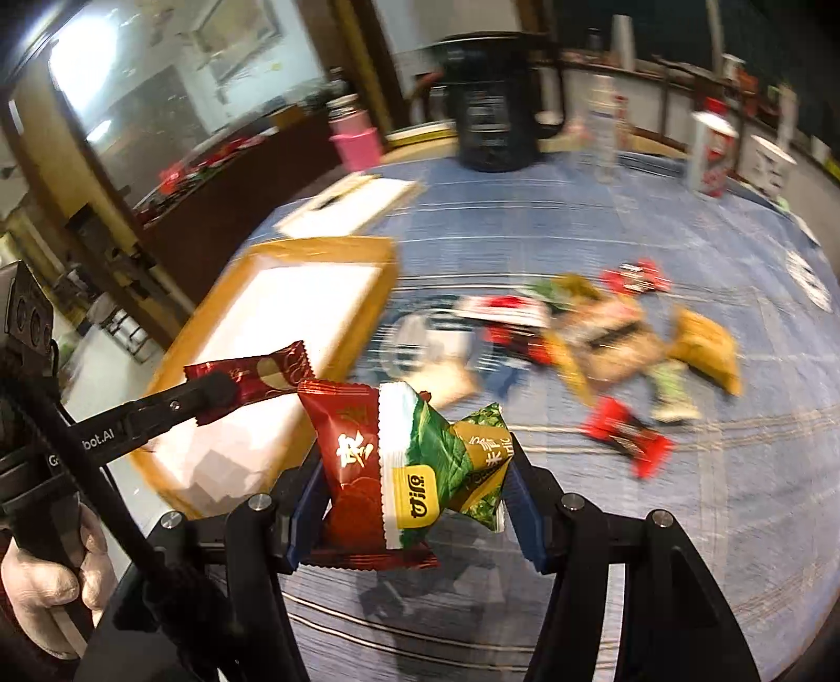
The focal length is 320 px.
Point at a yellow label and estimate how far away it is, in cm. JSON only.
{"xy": [415, 486], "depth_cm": 8.7}
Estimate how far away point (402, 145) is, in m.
0.687
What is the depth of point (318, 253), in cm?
36.1
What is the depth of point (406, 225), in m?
0.393
